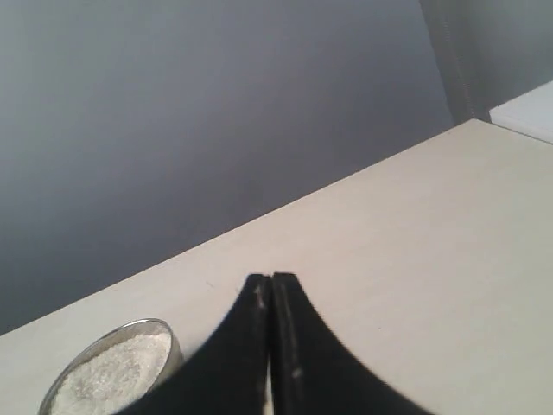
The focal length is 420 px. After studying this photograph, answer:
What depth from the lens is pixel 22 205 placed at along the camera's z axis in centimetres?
88.4

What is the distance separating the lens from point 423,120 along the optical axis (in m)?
0.994

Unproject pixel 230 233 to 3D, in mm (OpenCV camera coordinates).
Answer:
(-74, 73, 706)

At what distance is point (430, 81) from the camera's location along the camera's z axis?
38.06 inches

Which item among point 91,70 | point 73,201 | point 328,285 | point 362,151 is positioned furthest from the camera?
point 362,151

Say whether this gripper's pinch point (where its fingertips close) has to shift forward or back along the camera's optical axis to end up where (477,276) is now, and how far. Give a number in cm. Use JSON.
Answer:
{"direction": "forward", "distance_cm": 28.3}

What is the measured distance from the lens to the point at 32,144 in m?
0.852

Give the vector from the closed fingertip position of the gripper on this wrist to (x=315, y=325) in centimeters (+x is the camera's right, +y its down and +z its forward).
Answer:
(0.9, -0.4, -3.2)

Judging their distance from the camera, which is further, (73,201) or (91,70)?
(73,201)

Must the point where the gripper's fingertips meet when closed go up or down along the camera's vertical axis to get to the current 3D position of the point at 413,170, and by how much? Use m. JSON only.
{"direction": "up", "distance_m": 0.060}

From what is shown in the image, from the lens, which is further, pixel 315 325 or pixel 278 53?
pixel 278 53

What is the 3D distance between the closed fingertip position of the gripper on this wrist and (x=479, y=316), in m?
0.309

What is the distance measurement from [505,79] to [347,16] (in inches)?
16.37

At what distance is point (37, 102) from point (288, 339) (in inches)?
35.40

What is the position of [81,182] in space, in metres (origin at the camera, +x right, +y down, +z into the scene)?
(-0.401, -0.014, 0.889)

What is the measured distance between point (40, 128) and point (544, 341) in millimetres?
877

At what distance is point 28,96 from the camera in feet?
2.701

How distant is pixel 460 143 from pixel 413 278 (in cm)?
29.7

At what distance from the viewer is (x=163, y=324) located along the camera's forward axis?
43.5cm

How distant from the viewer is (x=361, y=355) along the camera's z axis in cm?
38.0

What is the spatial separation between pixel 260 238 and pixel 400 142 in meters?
0.506

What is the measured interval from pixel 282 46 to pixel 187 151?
0.297 metres

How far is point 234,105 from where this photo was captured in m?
0.898

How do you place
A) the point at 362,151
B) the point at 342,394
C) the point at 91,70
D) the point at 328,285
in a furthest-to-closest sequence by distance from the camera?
the point at 362,151 > the point at 91,70 > the point at 328,285 > the point at 342,394

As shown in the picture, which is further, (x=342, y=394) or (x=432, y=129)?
(x=432, y=129)

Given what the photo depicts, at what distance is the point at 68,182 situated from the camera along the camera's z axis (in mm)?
885

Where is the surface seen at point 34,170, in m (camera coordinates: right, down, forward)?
(-0.486, -0.038, 0.867)
